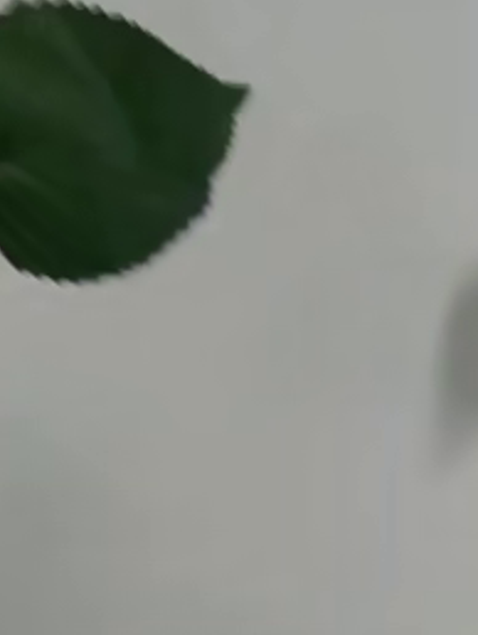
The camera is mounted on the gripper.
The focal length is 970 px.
| big single leaf position in the image | column 80, row 136 |
| pixel column 213, row 212 camera depth | 33.5 cm |
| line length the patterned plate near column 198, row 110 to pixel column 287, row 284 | Not visible |
